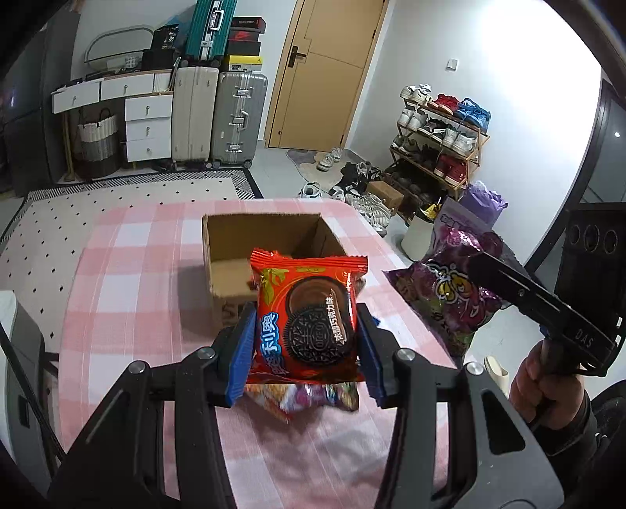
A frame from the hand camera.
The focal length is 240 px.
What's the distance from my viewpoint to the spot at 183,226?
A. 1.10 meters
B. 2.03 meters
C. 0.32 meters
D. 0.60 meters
D. 0.60 meters
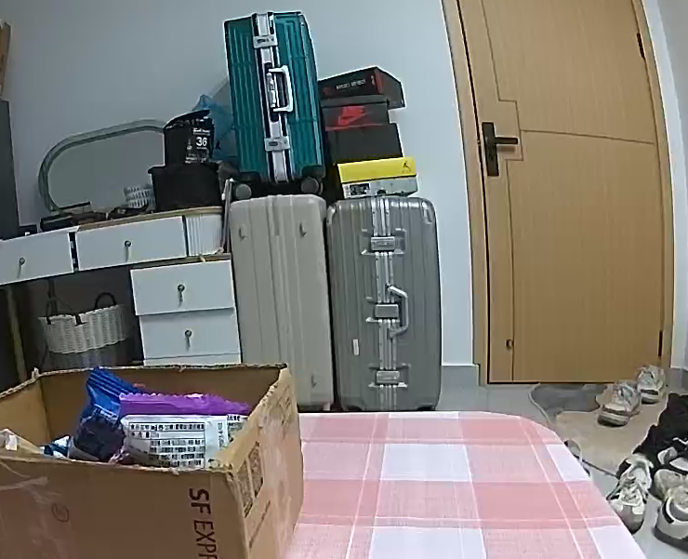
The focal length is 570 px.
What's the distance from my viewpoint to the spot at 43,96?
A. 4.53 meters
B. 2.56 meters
B. 2.56 meters
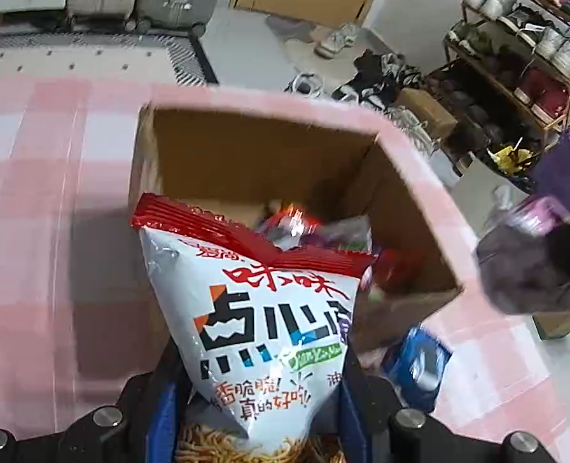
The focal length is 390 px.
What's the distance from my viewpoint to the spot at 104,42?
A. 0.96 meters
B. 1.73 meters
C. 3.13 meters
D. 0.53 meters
B. 1.73 meters
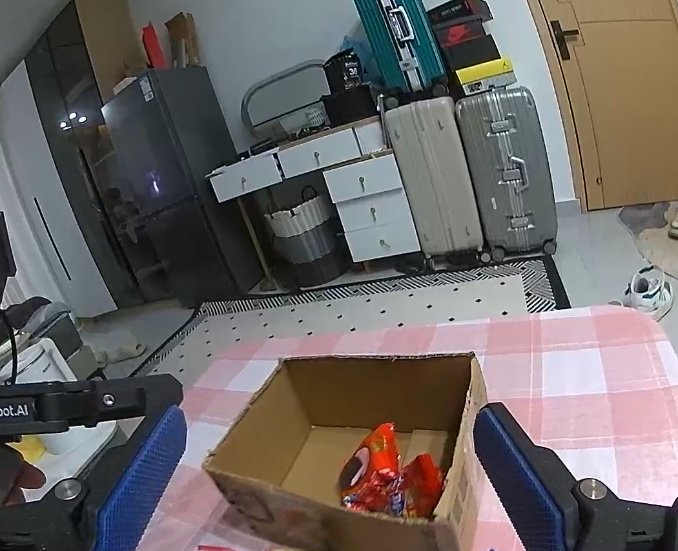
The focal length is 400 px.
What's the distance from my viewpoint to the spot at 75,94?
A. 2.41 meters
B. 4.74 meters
A. 2.41 meters
